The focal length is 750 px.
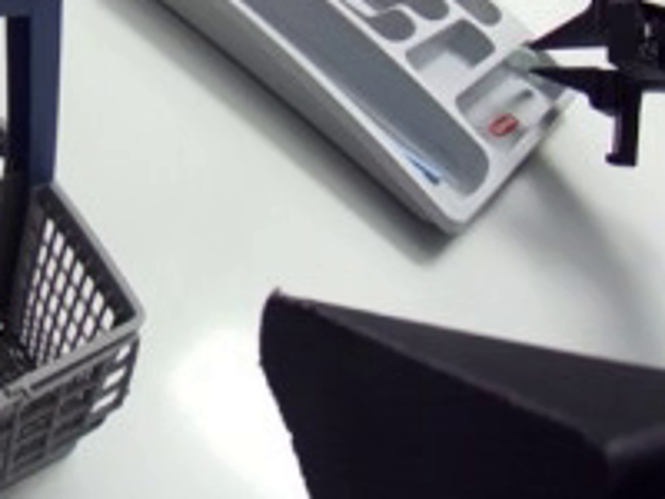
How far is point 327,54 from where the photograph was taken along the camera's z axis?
56.5 cm

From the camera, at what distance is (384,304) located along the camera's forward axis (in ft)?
1.478

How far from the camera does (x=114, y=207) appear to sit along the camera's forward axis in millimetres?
412

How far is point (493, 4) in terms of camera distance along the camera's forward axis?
2.189 feet

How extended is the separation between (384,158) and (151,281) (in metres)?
0.171

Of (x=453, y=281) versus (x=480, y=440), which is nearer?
(x=480, y=440)

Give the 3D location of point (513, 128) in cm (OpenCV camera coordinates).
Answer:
(15.6, -9.4, 62.2)

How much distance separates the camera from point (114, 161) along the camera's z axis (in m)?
0.433

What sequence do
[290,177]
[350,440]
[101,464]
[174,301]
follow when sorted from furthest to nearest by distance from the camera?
[290,177] > [174,301] > [101,464] > [350,440]

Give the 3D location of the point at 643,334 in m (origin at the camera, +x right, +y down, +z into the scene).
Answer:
(0.239, 0.069, 0.536)

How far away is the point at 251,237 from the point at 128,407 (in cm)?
13.6

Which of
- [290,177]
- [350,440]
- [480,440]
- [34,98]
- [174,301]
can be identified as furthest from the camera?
[290,177]

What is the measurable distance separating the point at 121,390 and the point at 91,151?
201 millimetres

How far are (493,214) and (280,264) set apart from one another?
187 mm

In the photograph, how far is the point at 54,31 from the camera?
0.201 meters

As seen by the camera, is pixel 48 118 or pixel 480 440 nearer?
pixel 480 440

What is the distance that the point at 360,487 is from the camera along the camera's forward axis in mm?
86

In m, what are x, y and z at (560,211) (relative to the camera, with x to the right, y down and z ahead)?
(0.183, -0.024, 0.583)

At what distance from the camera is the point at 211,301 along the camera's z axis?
1.321 feet

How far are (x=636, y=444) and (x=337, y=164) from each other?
18.25 inches

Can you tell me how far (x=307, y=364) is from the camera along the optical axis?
101 mm

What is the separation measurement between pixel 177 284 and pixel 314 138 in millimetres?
168
